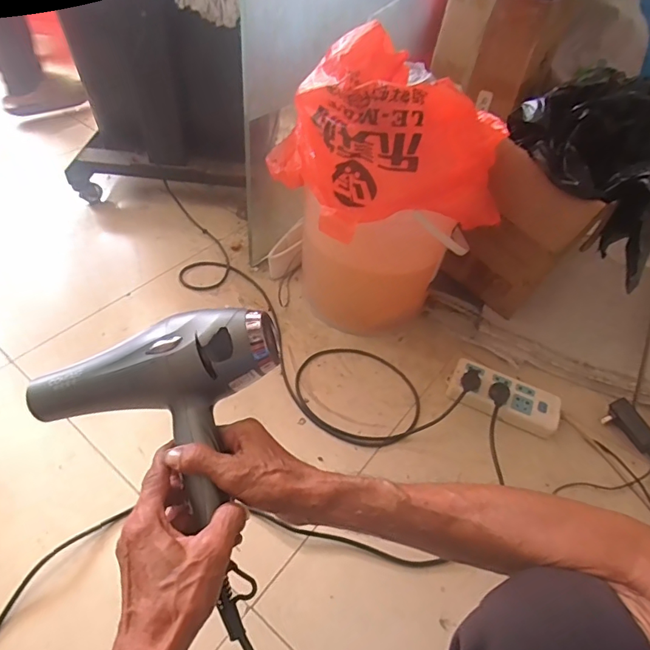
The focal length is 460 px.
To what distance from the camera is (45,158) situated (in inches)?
50.88

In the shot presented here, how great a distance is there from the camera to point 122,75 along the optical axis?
919mm

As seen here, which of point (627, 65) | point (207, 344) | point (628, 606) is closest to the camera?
point (628, 606)

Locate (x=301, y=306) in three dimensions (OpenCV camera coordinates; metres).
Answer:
(-0.047, -0.037, 0.926)

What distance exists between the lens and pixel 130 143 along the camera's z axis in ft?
3.41

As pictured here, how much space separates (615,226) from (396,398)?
447 mm

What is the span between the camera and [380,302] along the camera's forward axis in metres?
0.85

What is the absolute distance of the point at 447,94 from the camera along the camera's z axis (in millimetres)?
573

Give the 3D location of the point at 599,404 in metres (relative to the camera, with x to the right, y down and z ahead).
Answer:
(0.484, 0.141, 0.813)

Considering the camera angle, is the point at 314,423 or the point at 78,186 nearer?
the point at 314,423

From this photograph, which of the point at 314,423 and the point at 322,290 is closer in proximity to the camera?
the point at 314,423

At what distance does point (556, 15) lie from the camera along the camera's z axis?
34.42 inches

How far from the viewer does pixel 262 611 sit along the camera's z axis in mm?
569

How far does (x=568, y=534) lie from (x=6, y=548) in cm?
67.3

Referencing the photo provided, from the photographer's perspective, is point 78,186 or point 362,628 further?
point 78,186

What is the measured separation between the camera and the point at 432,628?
0.58 m

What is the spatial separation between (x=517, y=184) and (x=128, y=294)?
738 millimetres

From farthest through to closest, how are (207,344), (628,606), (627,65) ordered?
1. (627,65)
2. (207,344)
3. (628,606)

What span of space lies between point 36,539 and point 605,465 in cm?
85.5

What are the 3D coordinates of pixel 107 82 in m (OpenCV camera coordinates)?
(-0.456, -0.507, 0.965)

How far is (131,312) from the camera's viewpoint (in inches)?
34.49

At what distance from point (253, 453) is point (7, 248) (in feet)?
3.19

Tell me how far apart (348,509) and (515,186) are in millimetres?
605
